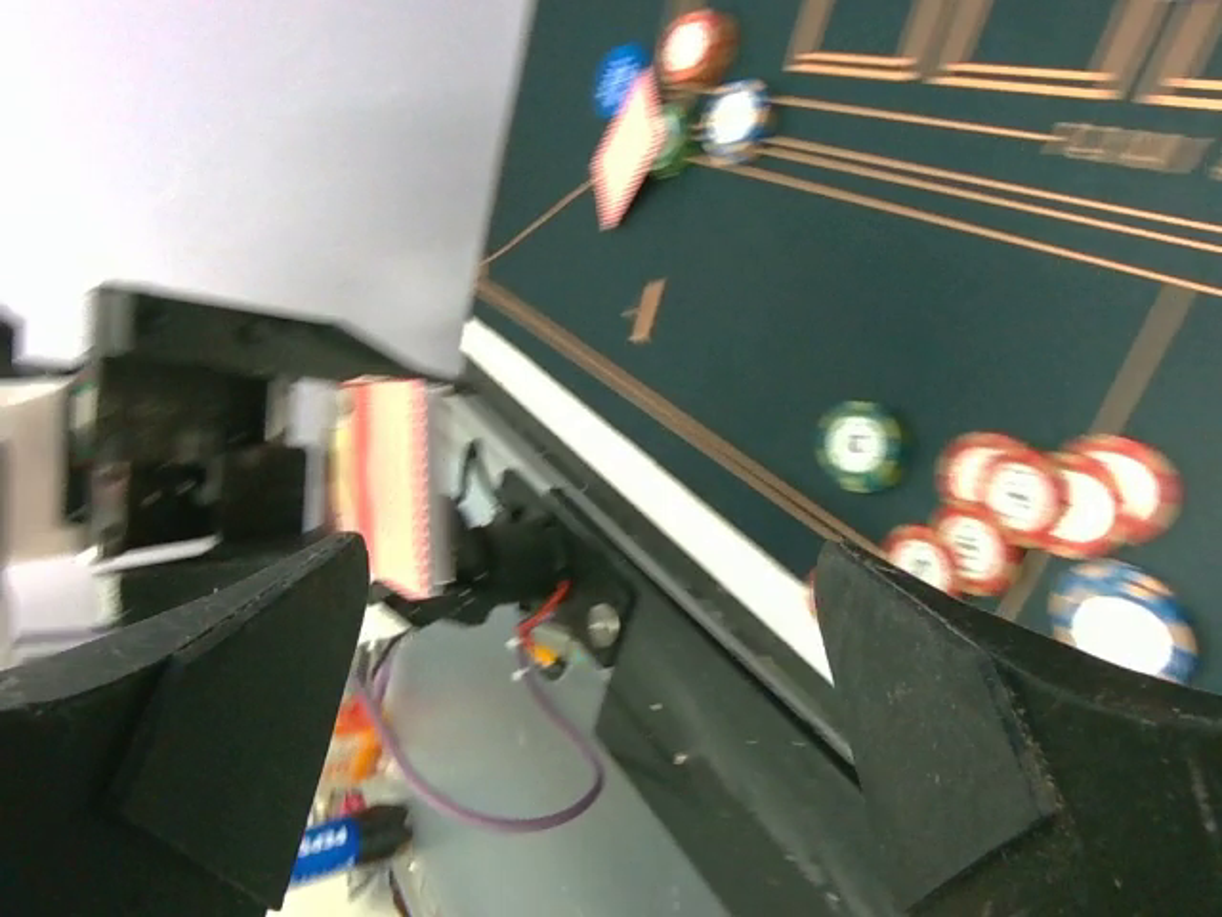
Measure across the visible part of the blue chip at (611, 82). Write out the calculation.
True size: about 5.0 cm
Edges: (596, 108), (635, 45)
Size in pixels = sqrt((635 - 596)^2 + (108 - 45)^2) = 74 px
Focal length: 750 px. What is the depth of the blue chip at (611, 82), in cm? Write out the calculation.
Distance = focal length * true size / size in pixels = 750 * 5.0 / 74 = 50.7 cm
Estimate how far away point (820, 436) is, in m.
0.388
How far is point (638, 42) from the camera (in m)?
0.516
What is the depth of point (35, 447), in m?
0.244
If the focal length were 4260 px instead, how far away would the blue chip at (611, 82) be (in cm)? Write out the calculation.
Distance = focal length * true size / size in pixels = 4260 * 5.0 / 74 = 287.8 cm
